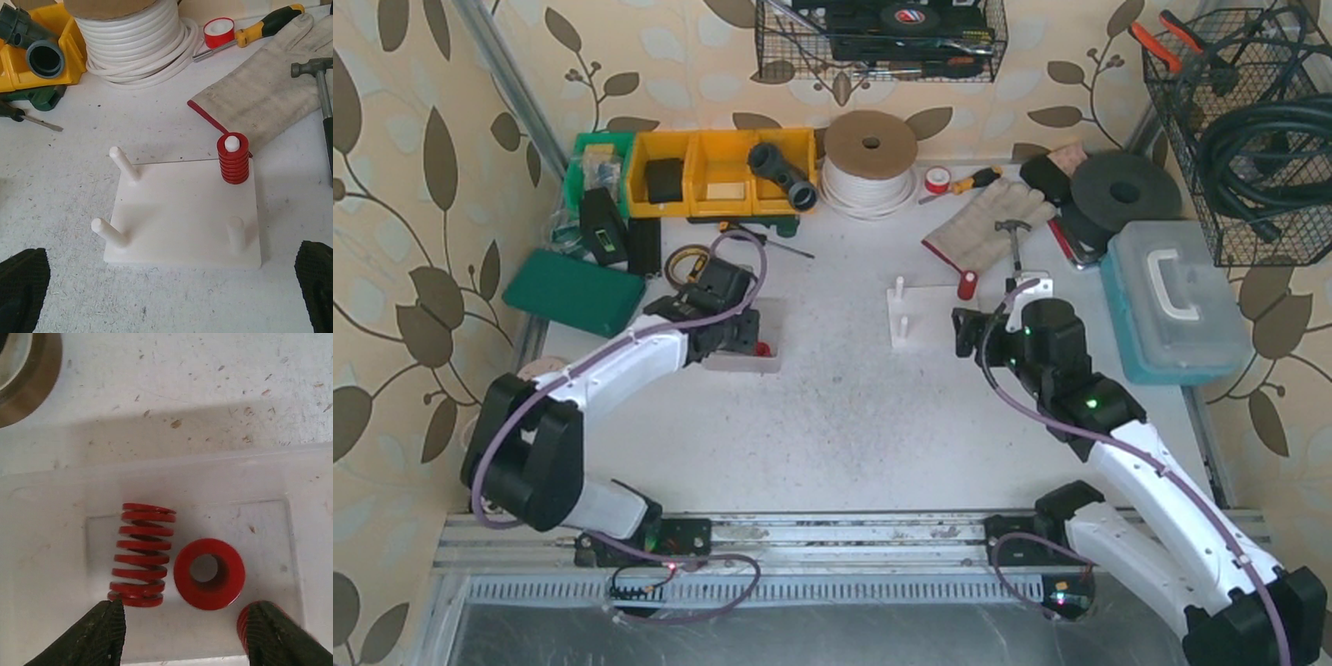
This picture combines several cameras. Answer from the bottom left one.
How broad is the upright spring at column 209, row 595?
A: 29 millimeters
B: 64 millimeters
A
